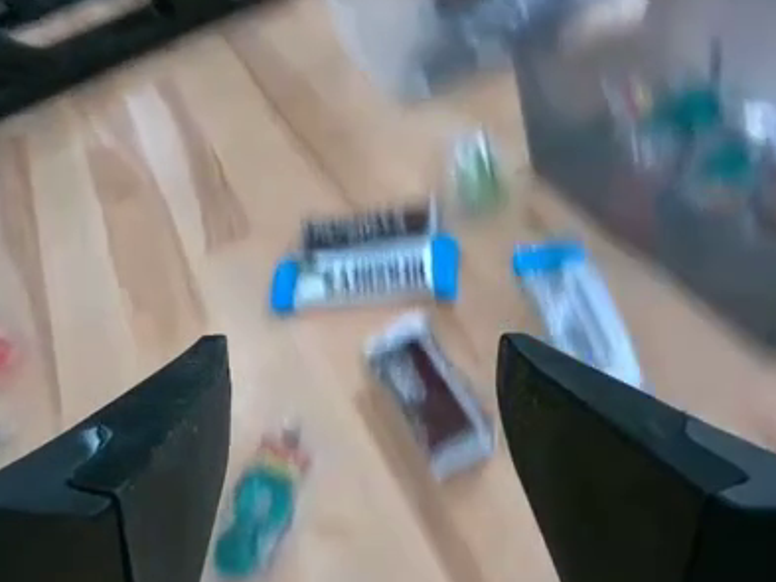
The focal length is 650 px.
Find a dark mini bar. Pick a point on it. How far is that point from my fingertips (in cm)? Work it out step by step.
Where the fingertips would meet: at (383, 367), depth ≈ 10.9 cm
Dark mini bar: at (427, 389), depth ≈ 27.1 cm
Ahead = object depth - fingertip depth = 27.1 - 10.9 = 16.2 cm
Right of the fingertips ≈ 3.4 cm
Down from the fingertips ≈ 3.7 cm
Distance = √(ahead² + right² + down²) = √(16.2² + 3.4² + 3.7²) = 17.0 cm
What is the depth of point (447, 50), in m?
0.420
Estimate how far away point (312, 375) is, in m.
0.301
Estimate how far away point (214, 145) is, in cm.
45.3
